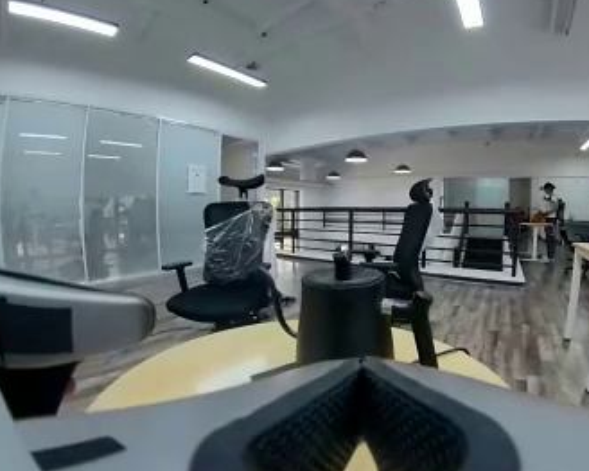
Prompt: Which is at a greater distance from the camera, the kettle near (342, 315) or the point at (114, 195)?
(1) the kettle near (342, 315) (2) the point at (114, 195)
Response: 2

Prompt: In this photo, does the point at (516, 319) lie less than 1 m from the point the shot was taken from?
(1) Yes (2) No
Response: 2

Prompt: Is the point at (277, 124) more than 10 m from where the picture was taken?
(1) Yes (2) No
Response: 2

Prompt: Need to know if the point at (273, 218) is further from the camera than the point at (290, 177).
(1) Yes (2) No
Response: 2

Prompt: What's the length of the vector from the point at (467, 159) to the kettle near (342, 315)?
(1) 5.35 m (2) 3.19 m
Response: 1

Prompt: Tell me how far into the scene the point at (198, 234) sits, measured from the camera.
(1) 21.73 m (2) 7.98 m (3) 13.17 m (4) 4.84 m
Response: 4

Prompt: distance camera the point at (467, 159)
(1) 4.31 m (2) 0.43 m (3) 0.93 m (4) 2.00 m
Response: 1

